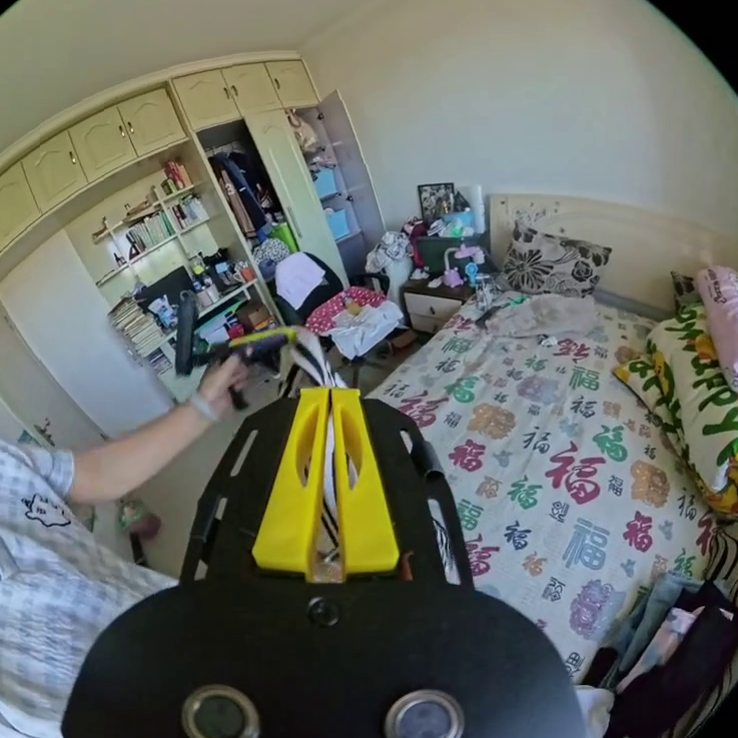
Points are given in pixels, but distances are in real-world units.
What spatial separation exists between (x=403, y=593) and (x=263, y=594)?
0.028 meters

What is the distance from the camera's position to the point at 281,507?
0.212 feet

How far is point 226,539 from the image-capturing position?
0.054 metres

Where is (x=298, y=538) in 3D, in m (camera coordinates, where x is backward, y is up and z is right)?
(-0.058, -0.040, -0.016)

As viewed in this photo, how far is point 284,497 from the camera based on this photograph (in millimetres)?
67

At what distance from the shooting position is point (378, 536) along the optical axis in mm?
61

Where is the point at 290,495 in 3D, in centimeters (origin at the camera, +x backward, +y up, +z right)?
(-6.8, -3.4, -2.0)

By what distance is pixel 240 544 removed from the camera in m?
0.053

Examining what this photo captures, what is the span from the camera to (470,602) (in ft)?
0.142

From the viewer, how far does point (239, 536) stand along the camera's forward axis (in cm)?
5.5

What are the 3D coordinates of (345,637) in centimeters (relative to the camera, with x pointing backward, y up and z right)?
(-3.6, -4.7, -0.2)

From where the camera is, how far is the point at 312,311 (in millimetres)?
2234

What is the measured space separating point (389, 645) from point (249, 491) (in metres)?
0.052

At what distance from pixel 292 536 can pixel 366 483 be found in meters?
0.025

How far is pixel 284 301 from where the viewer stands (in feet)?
7.218

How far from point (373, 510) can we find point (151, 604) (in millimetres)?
57

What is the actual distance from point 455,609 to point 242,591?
4.2cm
